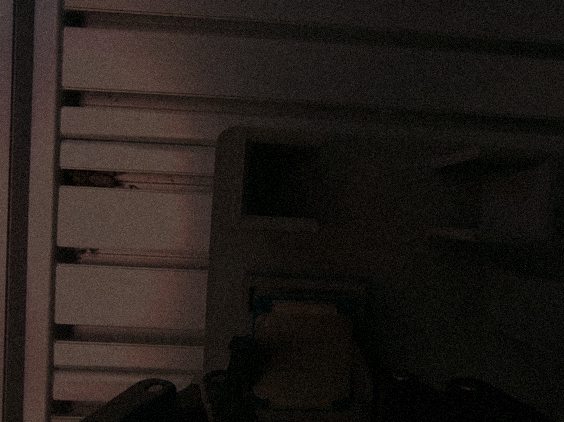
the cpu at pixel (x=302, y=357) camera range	14.5 cm
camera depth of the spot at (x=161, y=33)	17.2 cm
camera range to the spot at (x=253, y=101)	17.5 cm
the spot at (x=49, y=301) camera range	17.5 cm
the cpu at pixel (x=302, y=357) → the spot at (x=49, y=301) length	13.1 cm
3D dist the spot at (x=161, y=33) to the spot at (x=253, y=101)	5.7 cm
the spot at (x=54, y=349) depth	17.6 cm
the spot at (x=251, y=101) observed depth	17.5 cm
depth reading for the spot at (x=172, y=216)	17.5 cm
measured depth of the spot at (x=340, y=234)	17.2 cm
